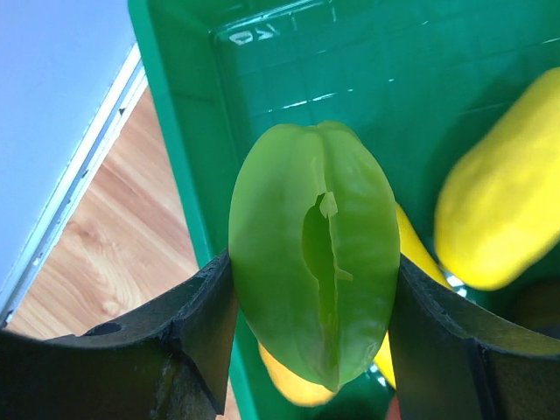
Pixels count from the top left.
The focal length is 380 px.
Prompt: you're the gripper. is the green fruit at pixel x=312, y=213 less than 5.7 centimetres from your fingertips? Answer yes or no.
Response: yes

